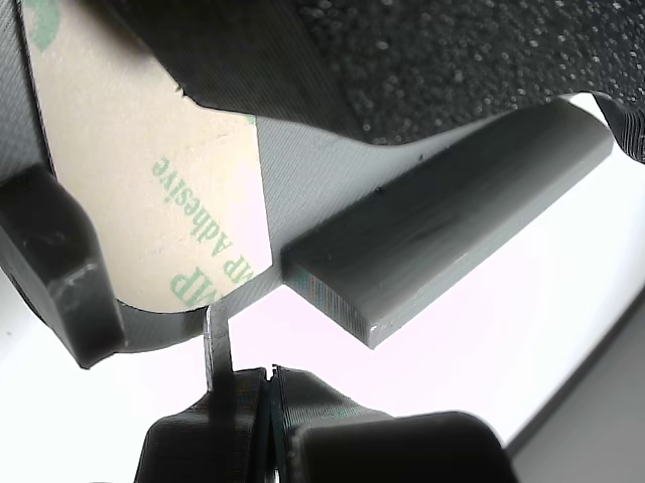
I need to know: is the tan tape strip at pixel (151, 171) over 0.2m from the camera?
nope
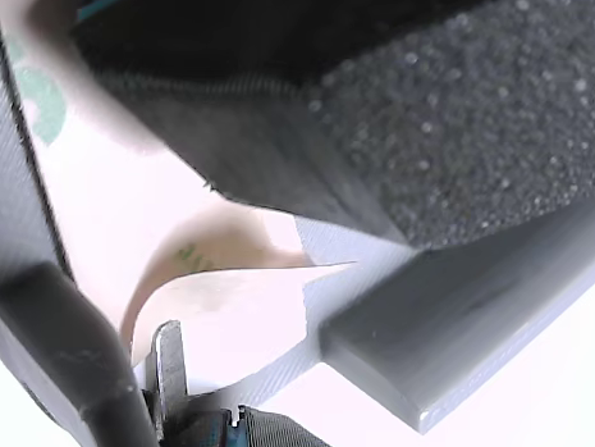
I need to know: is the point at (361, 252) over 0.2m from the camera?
nope
